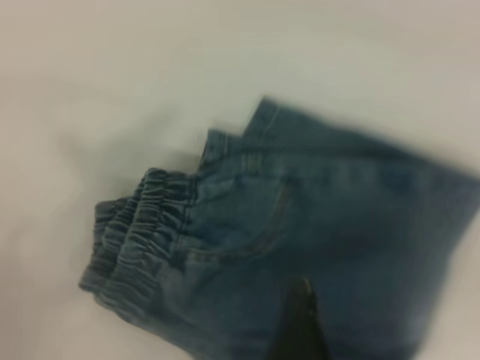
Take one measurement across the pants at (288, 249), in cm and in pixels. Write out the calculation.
Actual size ≈ 27.6 cm
Opposite edges: (135, 191), (433, 305)
Apparent size = √((433 - 135)² + (305 - 191)²) = 319 px
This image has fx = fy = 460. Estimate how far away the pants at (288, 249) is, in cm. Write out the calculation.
Depth = focal length · actual size / apparent size = 460 · 27.6 / 319 = 39.8 cm
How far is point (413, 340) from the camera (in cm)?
38.8
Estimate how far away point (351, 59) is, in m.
0.41
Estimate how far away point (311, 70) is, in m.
0.41
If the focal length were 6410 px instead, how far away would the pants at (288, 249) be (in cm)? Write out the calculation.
Depth = focal length · actual size / apparent size = 6410 · 27.6 / 319 = 554.6 cm
